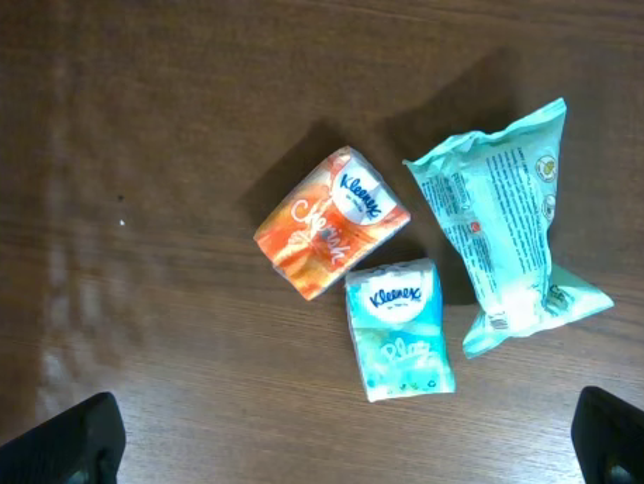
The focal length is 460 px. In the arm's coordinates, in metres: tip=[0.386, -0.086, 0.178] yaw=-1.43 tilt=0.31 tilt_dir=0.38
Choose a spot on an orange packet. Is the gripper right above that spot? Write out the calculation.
Orange packet: at (339, 215)
Going straight down, the gripper lands at: (372, 268)
Gap right in the image ≈ -0.018 m
Gap up in the image ≈ 0.029 m
Image right, in the arm's axes = (cos(yaw), sin(yaw)) = (cos(-1.43), sin(-1.43)) = (0.140, -0.990)
Image up, in the arm's axes = (-sin(yaw), cos(yaw)) = (0.990, 0.140)
Move = gap right × image right + gap up × image up = -0.018 × (0.140, -0.990) + 0.029 × (0.990, 0.140) = (0.026, 0.022) m
Target = tip + move = (0.386, -0.086) + (0.026, 0.022) = (0.412, -0.064) m
Length of the move = √(0.026² + 0.022²) = 0.034 m
Lined up (within 0.02 m)? 0.034 ≥ 0.02, so no
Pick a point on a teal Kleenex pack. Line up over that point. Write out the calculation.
Teal Kleenex pack: at (395, 301)
Going straight down, the gripper lands at: (372, 268)
Gap right in the image ≈ 0.014 m
Gap up in the image ≈ -0.017 m
Image right, in the arm's axes = (cos(yaw), sin(yaw)) = (cos(-1.43), sin(-1.43)) = (0.140, -0.990)
Image up, in the arm's axes = (-sin(yaw), cos(yaw)) = (0.990, 0.140)
Move = gap right × image right + gap up × image up = 0.014 × (0.140, -0.990) + (-0.017) × (0.990, 0.140) = (-0.015, -0.016) m
Target = tip + move = (0.386, -0.086) + (-0.015, -0.016) = (0.371, -0.102) m
Length of the move = √((-0.015)² + (-0.016)²) = 0.022 m
Already lined up (within 0.02 m)? 0.022 ≥ 0.02, so no
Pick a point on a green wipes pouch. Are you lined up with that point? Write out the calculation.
Green wipes pouch: at (485, 175)
Going straight down, the gripper lands at: (372, 268)
Gap right in the image ≈ 0.056 m
Gap up in the image ≈ 0.052 m
Image right, in the arm's axes = (cos(yaw), sin(yaw)) = (cos(-1.43), sin(-1.43)) = (0.140, -0.990)
Image up, in the arm's axes = (-sin(yaw), cos(yaw)) = (0.990, 0.140)
Move = gap right × image right + gap up × image up = 0.056 × (0.140, -0.990) + 0.052 × (0.990, 0.140) = (0.059, -0.048) m
Target = tip + move = (0.386, -0.086) + (0.059, -0.048) = (0.445, -0.134) m
Length of the move = √(0.059² + (-0.048)²) = 0.076 m
Lined up (within 0.02 m)? 0.076 ≥ 0.02, so no
